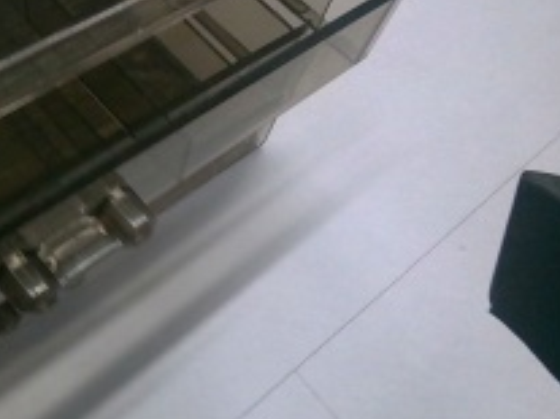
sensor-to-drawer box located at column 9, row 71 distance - 112 millimetres.
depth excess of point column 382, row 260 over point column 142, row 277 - 35 millimetres.
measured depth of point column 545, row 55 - 334 millimetres.
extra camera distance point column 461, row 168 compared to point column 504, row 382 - 45 millimetres.
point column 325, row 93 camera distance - 279 millimetres.
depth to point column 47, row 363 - 183 millimetres.
